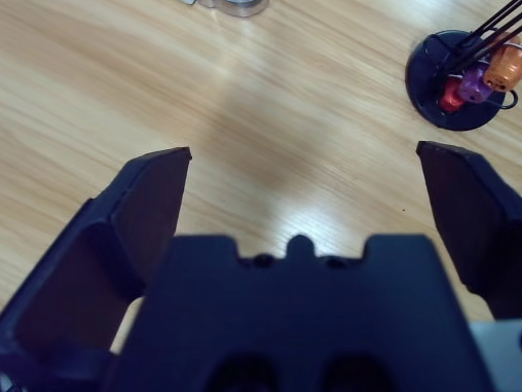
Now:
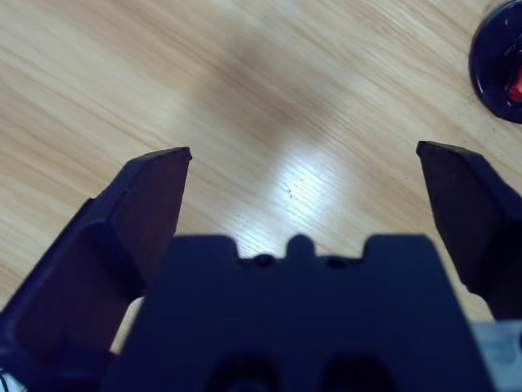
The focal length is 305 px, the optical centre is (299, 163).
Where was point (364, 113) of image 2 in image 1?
[325, 136]
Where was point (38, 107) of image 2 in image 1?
[45, 157]
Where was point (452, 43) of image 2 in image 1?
[389, 73]
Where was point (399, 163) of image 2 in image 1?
[362, 175]
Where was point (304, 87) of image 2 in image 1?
[271, 120]
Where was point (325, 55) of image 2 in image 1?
[286, 92]
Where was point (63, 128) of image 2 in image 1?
[65, 173]
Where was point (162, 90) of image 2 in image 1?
[151, 133]
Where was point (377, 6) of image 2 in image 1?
[323, 51]
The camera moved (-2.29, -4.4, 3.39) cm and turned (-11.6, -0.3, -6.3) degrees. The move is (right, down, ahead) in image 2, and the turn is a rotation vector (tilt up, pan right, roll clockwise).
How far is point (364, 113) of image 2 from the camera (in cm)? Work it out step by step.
In image 1: (325, 136)
Lens distortion: small
Without the rotation = (325, 136) rotated by (11.6, 0.3, 6.3) degrees = (334, 75)
Disparity in y = 75 - 113 = -38 px
Pixels from centre = 75 - 163 = -88 px
Depth = (focal length * move down - pixels from centre * move ahead) / disparity = (305 * (-4.4) - (-88) * 3.39) / (-38) = (-1342 - (-298.32)) / (-38) = -1043.68 / (-38) = 27.5 cm
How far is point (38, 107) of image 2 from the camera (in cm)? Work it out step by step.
In image 1: (45, 157)
Lens distortion: small
Without the rotation = (45, 157) rotated by (11.6, 0.3, 6.3) degrees = (45, 65)
Disparity in y = 65 - 107 = -42 px
Pixels from centre = 65 - 163 = -98 px
Depth = (focal length * move down - pixels from centre * move ahead) / disparity = (305 * (-4.4) - (-98) * 3.39) / (-42) = (-1342 - (-332.22)) / (-42) = -1009.78 / (-42) = 24.0 cm
